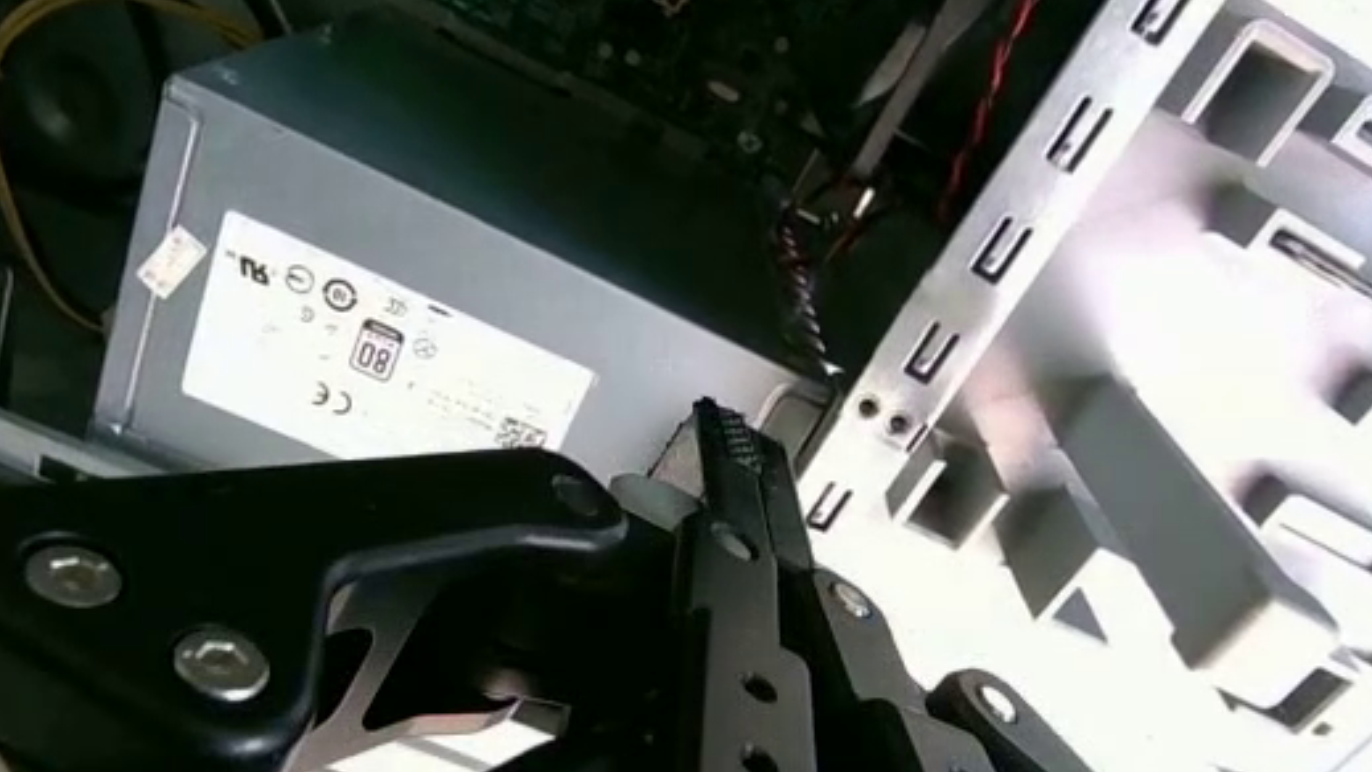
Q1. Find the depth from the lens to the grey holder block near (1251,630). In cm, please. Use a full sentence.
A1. The estimated depth of the grey holder block near (1251,630) from the camera is 25.6 cm.

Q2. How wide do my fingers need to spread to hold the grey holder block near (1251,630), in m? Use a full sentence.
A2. The real width of the grey holder block near (1251,630) is roughly 0.030 m.

